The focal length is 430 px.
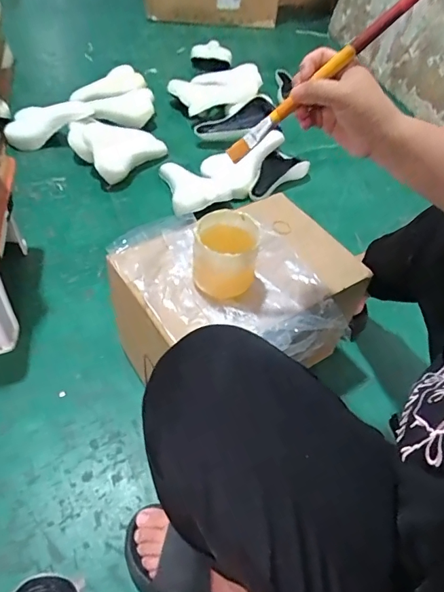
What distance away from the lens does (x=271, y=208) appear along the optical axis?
78.1cm

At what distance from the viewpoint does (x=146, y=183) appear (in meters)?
1.246

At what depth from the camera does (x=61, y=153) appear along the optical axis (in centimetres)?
129.8

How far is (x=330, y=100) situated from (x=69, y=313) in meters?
0.663

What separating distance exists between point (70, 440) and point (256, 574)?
511 mm

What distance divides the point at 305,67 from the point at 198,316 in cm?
33.2

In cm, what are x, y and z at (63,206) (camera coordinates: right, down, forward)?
(-41.0, -23.3, 111.7)

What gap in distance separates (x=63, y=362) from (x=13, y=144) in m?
0.787

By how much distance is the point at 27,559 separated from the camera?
0.609 metres

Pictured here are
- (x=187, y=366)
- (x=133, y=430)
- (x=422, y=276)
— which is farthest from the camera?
(x=133, y=430)

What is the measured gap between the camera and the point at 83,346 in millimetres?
852

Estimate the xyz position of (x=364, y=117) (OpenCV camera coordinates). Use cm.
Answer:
(14.2, -17.7, 43.0)

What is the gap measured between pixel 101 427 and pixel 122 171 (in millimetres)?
740

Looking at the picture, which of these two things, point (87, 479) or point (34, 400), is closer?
point (87, 479)

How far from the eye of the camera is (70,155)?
1.297m

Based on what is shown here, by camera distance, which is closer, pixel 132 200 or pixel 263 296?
pixel 263 296

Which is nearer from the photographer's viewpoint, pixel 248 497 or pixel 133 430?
pixel 248 497

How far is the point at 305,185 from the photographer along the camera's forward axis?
4.262ft

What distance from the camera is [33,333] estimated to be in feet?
2.764

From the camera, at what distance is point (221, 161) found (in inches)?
47.91

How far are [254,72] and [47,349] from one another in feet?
4.285

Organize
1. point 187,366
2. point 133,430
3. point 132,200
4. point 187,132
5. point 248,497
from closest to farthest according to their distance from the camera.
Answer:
point 248,497, point 187,366, point 133,430, point 132,200, point 187,132

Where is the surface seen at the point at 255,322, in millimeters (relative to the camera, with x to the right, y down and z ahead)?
(47, 37, 602)
